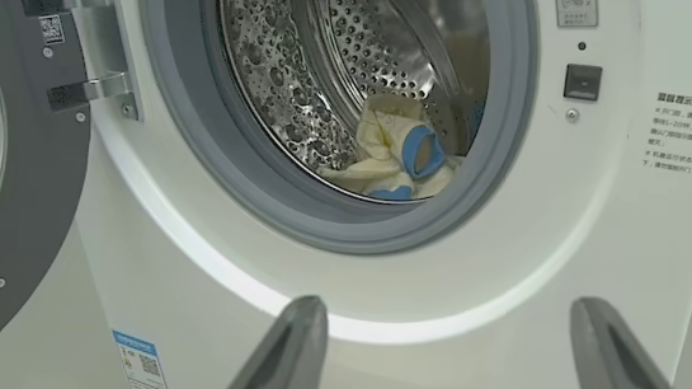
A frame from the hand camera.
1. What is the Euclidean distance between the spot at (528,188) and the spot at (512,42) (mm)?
96 mm
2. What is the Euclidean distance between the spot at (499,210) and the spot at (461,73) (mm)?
367 mm
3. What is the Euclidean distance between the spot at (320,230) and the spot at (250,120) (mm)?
155 mm
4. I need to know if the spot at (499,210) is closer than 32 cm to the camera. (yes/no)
no
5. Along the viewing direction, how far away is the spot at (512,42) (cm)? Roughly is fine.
40 cm
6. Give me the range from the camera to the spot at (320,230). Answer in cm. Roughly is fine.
53 cm
